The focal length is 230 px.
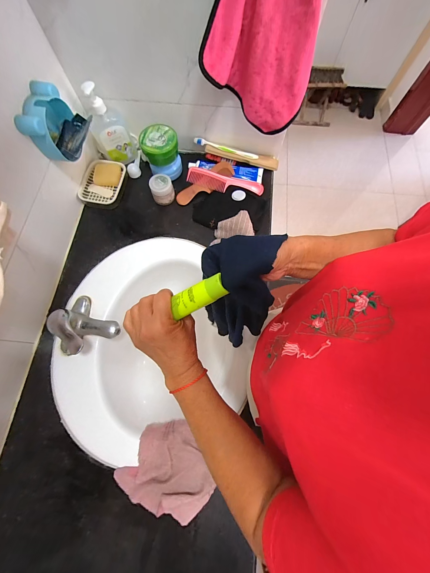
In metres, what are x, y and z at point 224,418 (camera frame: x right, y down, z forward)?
(0.012, 0.166, 0.292)

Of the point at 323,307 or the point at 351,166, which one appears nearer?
the point at 323,307

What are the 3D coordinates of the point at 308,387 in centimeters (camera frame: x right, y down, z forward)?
(8.7, 9.4, 21.5)

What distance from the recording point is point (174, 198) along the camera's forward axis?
63.6 centimetres

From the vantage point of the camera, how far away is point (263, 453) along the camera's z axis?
0.960 feet

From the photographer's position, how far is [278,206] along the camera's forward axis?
1.610 meters

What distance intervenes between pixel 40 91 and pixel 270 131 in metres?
0.486

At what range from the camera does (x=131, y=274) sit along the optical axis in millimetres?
567

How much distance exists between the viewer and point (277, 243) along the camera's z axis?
0.904 feet

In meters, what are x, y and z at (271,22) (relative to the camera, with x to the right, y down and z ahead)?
(0.096, -0.444, 0.388)

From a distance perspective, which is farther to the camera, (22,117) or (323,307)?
(22,117)

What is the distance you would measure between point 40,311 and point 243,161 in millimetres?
651

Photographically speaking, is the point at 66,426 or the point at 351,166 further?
the point at 351,166

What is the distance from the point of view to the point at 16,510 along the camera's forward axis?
43.4cm

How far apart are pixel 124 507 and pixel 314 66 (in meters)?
2.520

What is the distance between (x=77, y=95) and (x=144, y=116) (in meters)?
0.160

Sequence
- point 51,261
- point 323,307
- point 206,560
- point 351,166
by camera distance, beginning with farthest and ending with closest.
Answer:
point 351,166 > point 51,261 > point 206,560 > point 323,307

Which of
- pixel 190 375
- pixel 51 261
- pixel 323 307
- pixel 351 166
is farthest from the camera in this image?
pixel 351 166

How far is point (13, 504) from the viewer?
435 mm

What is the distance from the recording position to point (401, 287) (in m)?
0.198

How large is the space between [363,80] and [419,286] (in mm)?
2586

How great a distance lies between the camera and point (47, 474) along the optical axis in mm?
448

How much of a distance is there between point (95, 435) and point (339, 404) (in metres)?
0.473
